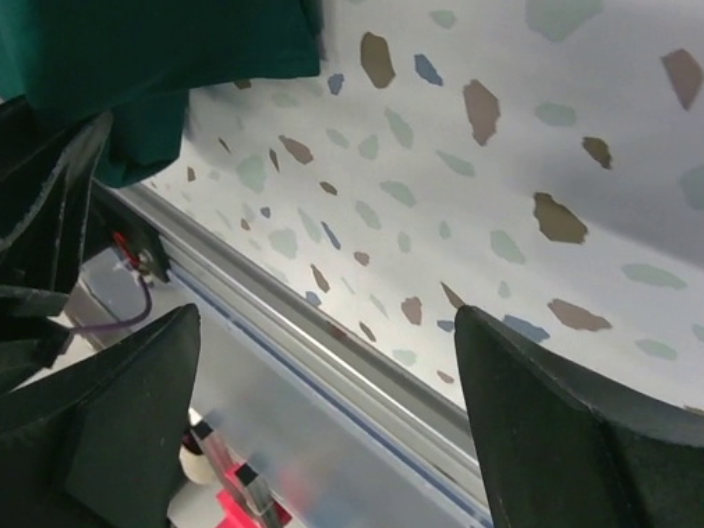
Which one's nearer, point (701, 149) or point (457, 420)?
In this photo, of point (701, 149) and point (457, 420), the one closer to the camera is point (701, 149).

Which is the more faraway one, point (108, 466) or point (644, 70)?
Depth comparison of point (108, 466) and point (644, 70): the farther is point (644, 70).

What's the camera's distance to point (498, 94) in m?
Relative to the camera, point (498, 94) sits at a depth of 0.157 meters.

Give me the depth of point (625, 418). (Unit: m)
Point (625, 418) lies at roughly 0.078 meters from the camera.

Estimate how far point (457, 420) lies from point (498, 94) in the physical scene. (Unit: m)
Going straight from point (498, 94) to point (457, 420) covers 0.206 meters.

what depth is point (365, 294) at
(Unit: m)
From the lens, point (365, 294) is about 0.281 meters away.

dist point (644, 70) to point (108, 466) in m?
Point (644, 70) and point (108, 466) sit about 0.138 meters from each other.

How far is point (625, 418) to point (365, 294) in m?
The 3D distance between point (625, 418) and point (365, 294) comes to 0.206 meters.

